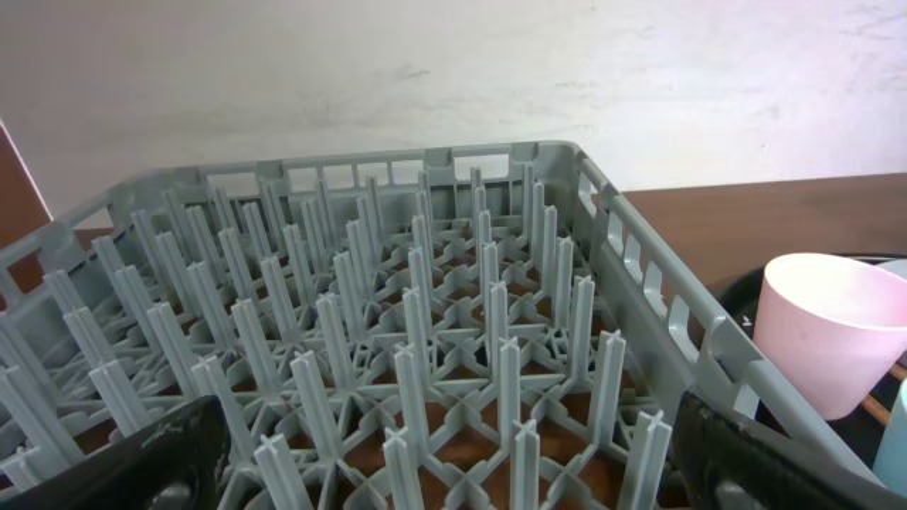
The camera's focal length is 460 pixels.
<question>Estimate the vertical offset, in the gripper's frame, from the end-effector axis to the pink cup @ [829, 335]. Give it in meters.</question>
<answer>down 0.074</answer>
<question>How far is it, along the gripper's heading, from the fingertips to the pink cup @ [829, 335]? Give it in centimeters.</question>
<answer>13.2</answer>
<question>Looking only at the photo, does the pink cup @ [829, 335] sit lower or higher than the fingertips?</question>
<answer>higher</answer>
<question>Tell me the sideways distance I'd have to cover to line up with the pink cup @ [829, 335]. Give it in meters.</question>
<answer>right 0.203</answer>
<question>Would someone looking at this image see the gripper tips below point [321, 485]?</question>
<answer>no</answer>
